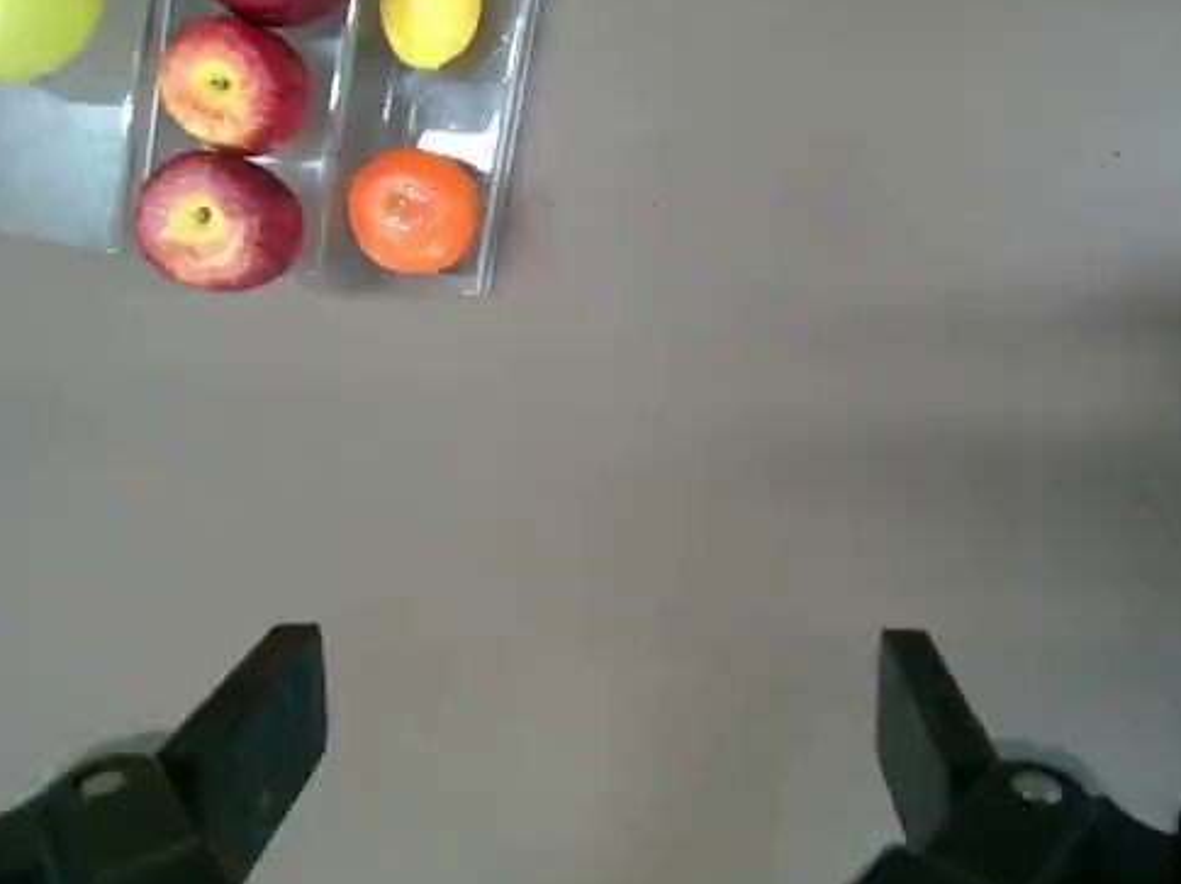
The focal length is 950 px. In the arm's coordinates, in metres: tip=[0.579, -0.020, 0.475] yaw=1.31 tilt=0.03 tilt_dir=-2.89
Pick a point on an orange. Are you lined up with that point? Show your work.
Orange: at (412, 196)
Spot straight below the gripper: (666, 339)
Error right in the image: about -0.143 m
Error up in the image: about 0.091 m
Image right, in the arm's axes = (cos(yaw), sin(yaw)) = (cos(1.31), sin(1.31)) = (0.258, 0.966)
Image up, in the arm's axes = (-sin(yaw), cos(yaw)) = (-0.966, 0.258)
Move = error right * image right + error up * image up = -0.143 * (0.258, 0.966) + 0.091 * (-0.966, 0.258) = (-0.125, -0.115) m
Goal = tip + move = (0.579, -0.020) + (-0.125, -0.115) = (0.454, -0.135) m
Distance to move = sqrt((-0.125)^2 + (-0.115)^2) = 0.170 m
Lined up (within 0.02 m)? 0.170 >= 0.02, so no
